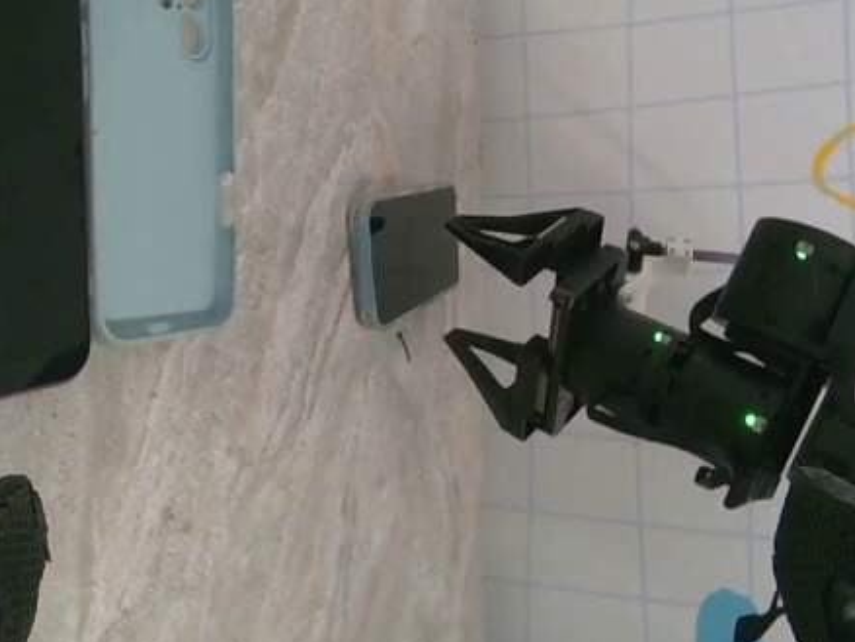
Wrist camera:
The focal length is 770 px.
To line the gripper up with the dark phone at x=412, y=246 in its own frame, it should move 0.5 cm right and 14.0 cm down.
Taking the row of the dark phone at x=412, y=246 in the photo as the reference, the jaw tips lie below it.
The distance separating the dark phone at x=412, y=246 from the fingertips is 37.4 cm.
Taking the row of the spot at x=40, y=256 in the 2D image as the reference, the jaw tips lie below it.
